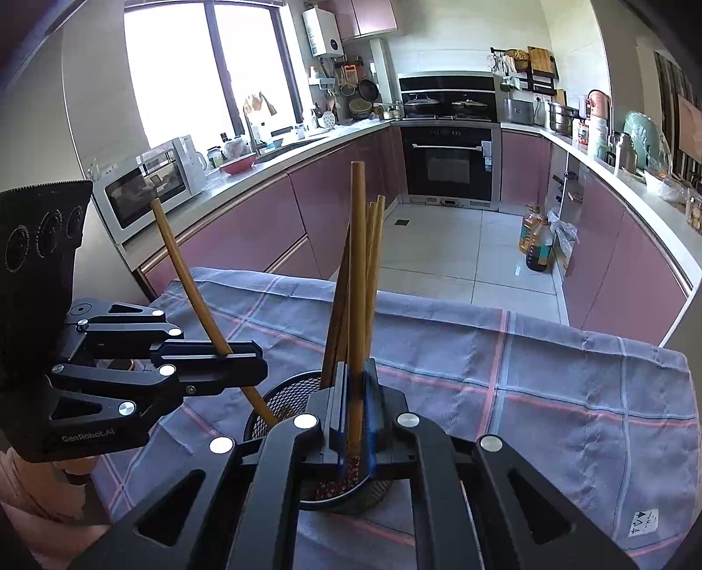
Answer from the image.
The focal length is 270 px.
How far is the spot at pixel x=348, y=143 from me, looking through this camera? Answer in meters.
Looks like 1.452 m.
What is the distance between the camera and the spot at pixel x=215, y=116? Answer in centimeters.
It's roughly 124.6 cm from the lens.
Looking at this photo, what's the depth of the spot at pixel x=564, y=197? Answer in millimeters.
Depth: 1128 mm.
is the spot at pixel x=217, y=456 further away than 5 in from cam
No
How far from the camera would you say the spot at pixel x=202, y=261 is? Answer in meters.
I'd estimate 0.764 m.
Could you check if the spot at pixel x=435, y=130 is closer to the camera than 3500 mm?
Yes
